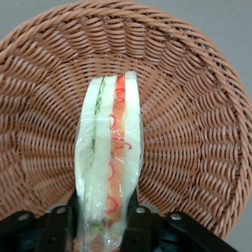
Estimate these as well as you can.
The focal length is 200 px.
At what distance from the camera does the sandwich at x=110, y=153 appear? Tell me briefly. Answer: That's 6.1 inches.
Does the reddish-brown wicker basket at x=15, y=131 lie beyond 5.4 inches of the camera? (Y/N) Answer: Y
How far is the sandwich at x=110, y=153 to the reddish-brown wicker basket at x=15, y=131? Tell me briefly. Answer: I'd say 5.7 inches.
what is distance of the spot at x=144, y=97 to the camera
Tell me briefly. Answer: 9.0 inches from the camera.
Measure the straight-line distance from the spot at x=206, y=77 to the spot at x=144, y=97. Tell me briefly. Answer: Just about 2.6 inches.
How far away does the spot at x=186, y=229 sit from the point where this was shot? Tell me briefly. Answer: Estimated at 3.9 inches.
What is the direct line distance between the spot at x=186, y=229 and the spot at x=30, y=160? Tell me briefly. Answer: Around 8.1 inches.
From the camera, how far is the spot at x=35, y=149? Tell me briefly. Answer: Depth: 9.4 inches.
